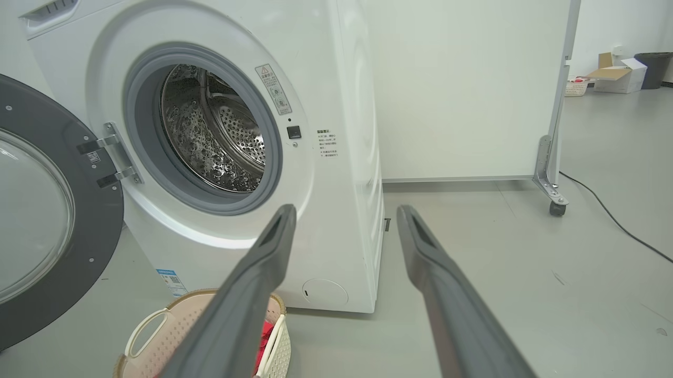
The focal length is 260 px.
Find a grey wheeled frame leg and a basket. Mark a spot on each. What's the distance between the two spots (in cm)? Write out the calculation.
Grey wheeled frame leg: at (540, 177), depth ≈ 99.4 cm
Basket: at (141, 363), depth ≈ 49.9 cm
Offset in the image plane ≈ 128.7 cm
Depth offset = 99.4 − 49.9 = 49.5 cm
Straight-line distance = √(offset in the image plane² + depth offset²) = √(128.7² + 49.5²) = 137.9 cm
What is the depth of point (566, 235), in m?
0.789
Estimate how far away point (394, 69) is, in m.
0.911
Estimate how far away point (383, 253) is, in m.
0.876
